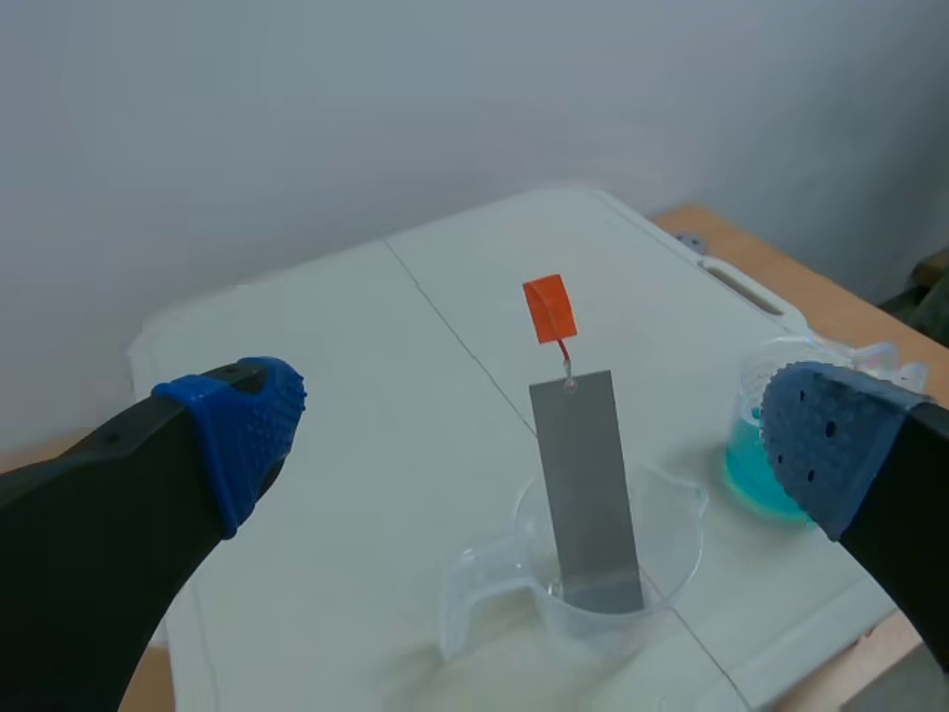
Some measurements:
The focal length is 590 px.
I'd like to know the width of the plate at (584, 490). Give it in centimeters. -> 4
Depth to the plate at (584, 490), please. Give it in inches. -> 13
